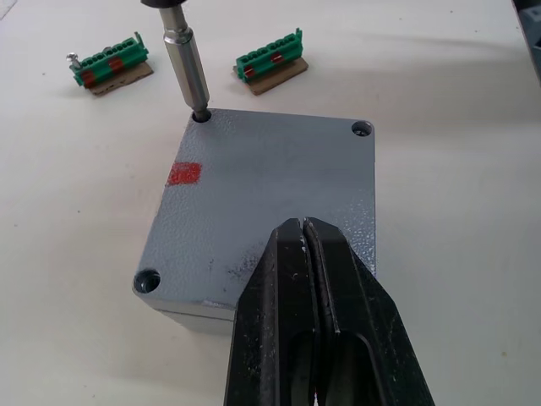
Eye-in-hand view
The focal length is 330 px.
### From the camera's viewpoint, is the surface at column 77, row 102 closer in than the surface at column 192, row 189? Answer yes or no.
no

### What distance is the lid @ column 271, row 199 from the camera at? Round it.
0.11 m

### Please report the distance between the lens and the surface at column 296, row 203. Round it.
0.11 m

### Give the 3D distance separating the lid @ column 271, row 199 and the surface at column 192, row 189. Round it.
0.03 m

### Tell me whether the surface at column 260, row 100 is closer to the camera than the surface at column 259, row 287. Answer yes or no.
no

